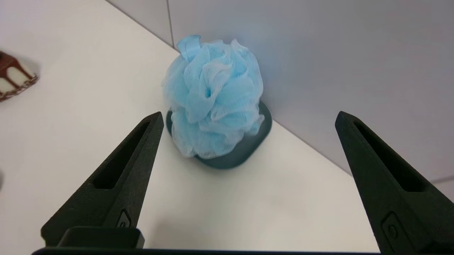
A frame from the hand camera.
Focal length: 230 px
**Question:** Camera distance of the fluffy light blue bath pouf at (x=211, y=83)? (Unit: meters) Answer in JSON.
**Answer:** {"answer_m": 0.231}

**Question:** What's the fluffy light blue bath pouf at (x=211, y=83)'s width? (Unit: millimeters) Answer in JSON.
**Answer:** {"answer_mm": 108}

